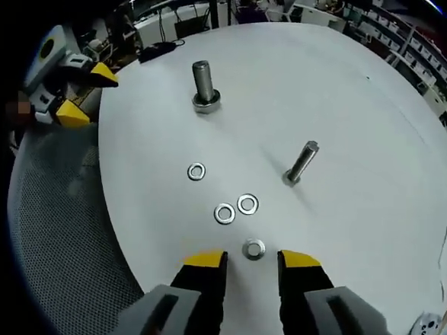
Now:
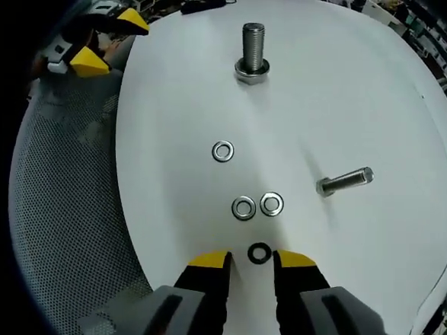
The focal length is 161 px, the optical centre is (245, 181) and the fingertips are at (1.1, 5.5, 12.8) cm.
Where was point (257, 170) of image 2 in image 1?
[226, 179]
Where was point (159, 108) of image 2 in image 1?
[135, 148]
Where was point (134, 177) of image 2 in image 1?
[124, 211]
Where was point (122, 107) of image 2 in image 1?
[102, 154]
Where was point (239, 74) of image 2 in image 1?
[197, 107]
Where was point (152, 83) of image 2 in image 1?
[125, 128]
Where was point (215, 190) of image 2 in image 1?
[195, 204]
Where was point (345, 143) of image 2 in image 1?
[298, 137]
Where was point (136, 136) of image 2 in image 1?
[120, 176]
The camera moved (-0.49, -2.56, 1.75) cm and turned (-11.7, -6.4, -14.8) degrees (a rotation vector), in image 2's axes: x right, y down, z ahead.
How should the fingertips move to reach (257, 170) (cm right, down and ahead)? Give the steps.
In image 1: (226, 179)
Lens distortion: small
With the camera's turn undone = (226, 179) rotated by (11.7, 6.4, 14.8) degrees = (249, 143)
Parallax in y = 143 − 170 = -27 px
Pixels from centre = 143 − 181 = -38 px
Depth = (focal length × move down − pixels from centre × move ahead) / parallax = (161 × (-2.56) − (-38) × 1.75) / (-27) = (-412.16 − (-66.5)) / (-27) = -345.66 / (-27) = 12.8 cm
Right of the camera = (x − centre x) × depth / focal length = (257 − 245) × 12.8 / 161 = 1.0 cm
Down from the camera = (y − centre y) × depth / focal length = (170 − 181) × 12.8 / 161 = -0.9 cm
Offset = (right, down, depth) − fingertips = (1.0, -0.9, 12.8) − (1.1, 5.5, 12.8) = (-0.1, -6.4, 0.0) cm
Between the fingers? no
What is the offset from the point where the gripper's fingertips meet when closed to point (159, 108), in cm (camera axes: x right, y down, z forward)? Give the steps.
In image 1: (135, 148)
Lens distortion: large, but it has little effect on this depth
With the camera's turn undone = (135, 148) rotated by (11.7, 6.4, 14.8) degrees = (168, 90)
Parallax in y = 90 − 108 = -18 px
Pixels from centre = 90 − 181 = -91 px
Depth = (focal length × move down − pixels from centre × move ahead) / parallax = (161 × (-2.56) − (-91) × 1.75) / (-18) = (-412.16 − (-159.25)) / (-18) = -252.91 / (-18) = 14.1 cm
Right of the camera ≈ -9.2 cm
Down from the camera ≈ -7.8 cm
Offset = (right, down, depth) − fingertips = (-9.2, -7.8, 14.1) − (1.1, 5.5, 12.8) = (-10.3, -13.3, 1.3) cm
Between the fingers? no
